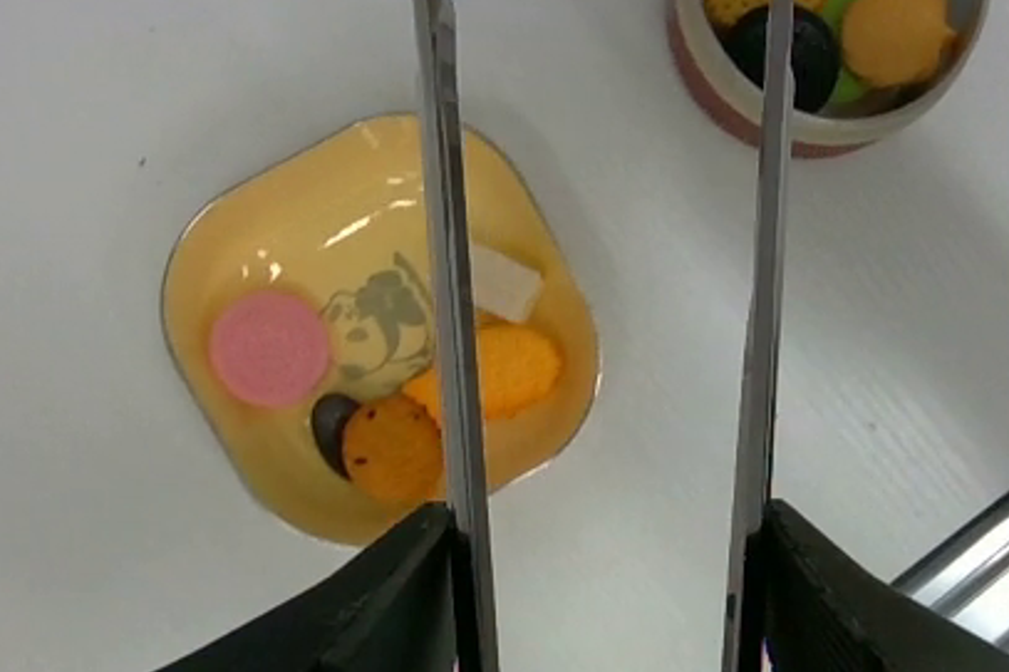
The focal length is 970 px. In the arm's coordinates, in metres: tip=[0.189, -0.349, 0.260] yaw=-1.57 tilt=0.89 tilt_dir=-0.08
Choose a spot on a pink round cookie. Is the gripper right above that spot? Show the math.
Pink round cookie: at (268, 336)
Where the gripper would land: (558, 460)
Gap right in the image ≈ -0.110 m
Gap up in the image ≈ 0.047 m
Image right, in the arm's axes = (cos(yaw), sin(yaw)) = (cos(-1.57), sin(-1.57)) = (0.001, -1.000)
Image up, in the arm's axes = (-sin(yaw), cos(yaw)) = (1.000, 0.001)
Move = gap right × image right + gap up × image up = -0.110 × (0.001, -1.000) + 0.047 × (1.000, 0.001) = (0.047, 0.110) m
Target = tip + move = (0.189, -0.349) + (0.047, 0.110) = (0.236, -0.239) m
Distance to move = √(0.047² + 0.110²) = 0.120 m
Lined up (within 0.02 m)? 0.120 ≥ 0.02, so no
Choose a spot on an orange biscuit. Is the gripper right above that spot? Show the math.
Orange biscuit: at (390, 437)
Where the gripper would land: (558, 460)
Gap right in the image ≈ -0.064 m
Gap up in the image ≈ 0.009 m
Image right, in the arm's axes = (cos(yaw), sin(yaw)) = (cos(-1.57), sin(-1.57)) = (0.001, -1.000)
Image up, in the arm's axes = (-sin(yaw), cos(yaw)) = (1.000, 0.001)
Move = gap right × image right + gap up × image up = -0.064 × (0.001, -1.000) + 0.009 × (1.000, 0.001) = (0.009, 0.064) m
Target = tip + move = (0.189, -0.349) + (0.009, 0.064) = (0.198, -0.285) m
Distance to move = √(0.009² + 0.064²) = 0.065 m
Lined up (within 0.02 m)? 0.065 ≥ 0.02, so no
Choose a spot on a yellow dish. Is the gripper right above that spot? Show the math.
Yellow dish: at (323, 226)
Where the gripper would land: (558, 460)
Gap right in the image ≈ -0.091 m
Gap up in the image ≈ 0.091 m
Image right, in the arm's axes = (cos(yaw), sin(yaw)) = (cos(-1.57), sin(-1.57)) = (0.001, -1.000)
Image up, in the arm's axes = (-sin(yaw), cos(yaw)) = (1.000, 0.001)
Move = gap right × image right + gap up × image up = -0.091 × (0.001, -1.000) + 0.091 × (1.000, 0.001) = (0.091, 0.091) m
Target = tip + move = (0.189, -0.349) + (0.091, 0.091) = (0.280, -0.258) m
Distance to move = √(0.091² + 0.091²) = 0.129 m
Lined up (within 0.02 m)? 0.129 ≥ 0.02, so no
